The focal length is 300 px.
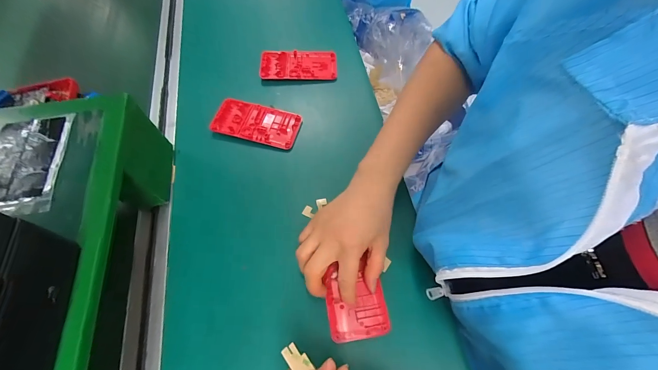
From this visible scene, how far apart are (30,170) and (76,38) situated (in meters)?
1.111

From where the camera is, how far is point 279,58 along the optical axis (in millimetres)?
495

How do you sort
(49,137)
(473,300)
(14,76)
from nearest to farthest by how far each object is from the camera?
(473,300) < (49,137) < (14,76)

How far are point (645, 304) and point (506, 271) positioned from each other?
62mm

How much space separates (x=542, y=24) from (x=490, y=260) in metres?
0.161

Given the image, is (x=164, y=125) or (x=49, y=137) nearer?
(x=49, y=137)

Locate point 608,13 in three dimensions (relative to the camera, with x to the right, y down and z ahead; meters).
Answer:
(0.166, -0.102, 0.176)

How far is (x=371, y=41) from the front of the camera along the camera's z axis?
80.8cm

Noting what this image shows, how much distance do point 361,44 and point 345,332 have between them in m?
0.756

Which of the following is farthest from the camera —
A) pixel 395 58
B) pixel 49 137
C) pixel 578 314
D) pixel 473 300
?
pixel 395 58

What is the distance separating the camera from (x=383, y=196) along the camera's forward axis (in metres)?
0.311

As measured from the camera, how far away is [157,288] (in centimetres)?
34.6

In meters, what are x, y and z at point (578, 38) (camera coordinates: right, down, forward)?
(0.160, -0.094, 0.190)

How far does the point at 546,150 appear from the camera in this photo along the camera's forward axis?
0.659 ft

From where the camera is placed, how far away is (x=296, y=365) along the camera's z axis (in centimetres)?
23.1

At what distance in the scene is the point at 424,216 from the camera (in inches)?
11.92

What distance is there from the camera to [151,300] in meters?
0.341

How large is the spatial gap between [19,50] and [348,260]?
1.373 metres

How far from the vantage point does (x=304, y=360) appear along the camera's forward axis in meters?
0.236

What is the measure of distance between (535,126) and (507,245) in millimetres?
88

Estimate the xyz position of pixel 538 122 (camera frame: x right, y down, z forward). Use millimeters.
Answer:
(149, -45, 211)

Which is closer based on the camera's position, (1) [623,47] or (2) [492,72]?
(1) [623,47]

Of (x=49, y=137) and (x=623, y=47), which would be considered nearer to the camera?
(x=623, y=47)
